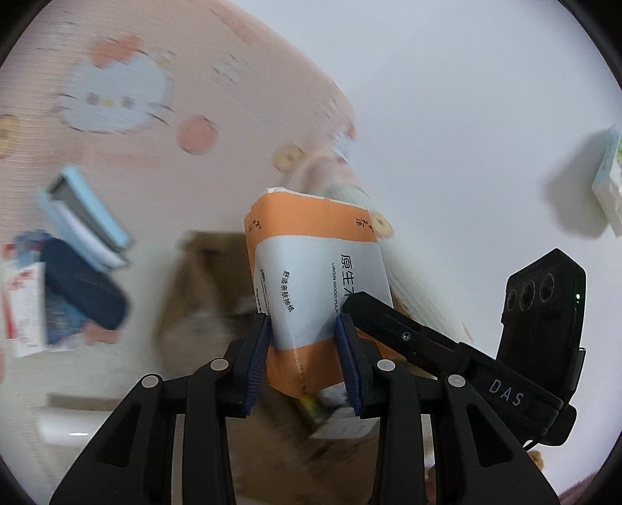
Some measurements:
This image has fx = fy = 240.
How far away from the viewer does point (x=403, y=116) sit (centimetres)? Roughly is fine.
51 centimetres or so.
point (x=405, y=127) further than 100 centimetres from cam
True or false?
False.
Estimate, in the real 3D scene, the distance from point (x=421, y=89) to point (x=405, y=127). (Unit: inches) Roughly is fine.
It comes to 5 inches.
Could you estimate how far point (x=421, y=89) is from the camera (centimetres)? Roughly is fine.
Around 46 centimetres.
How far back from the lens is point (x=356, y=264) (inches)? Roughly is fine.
Looks like 6 inches.
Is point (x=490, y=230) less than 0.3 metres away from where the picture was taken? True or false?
False.
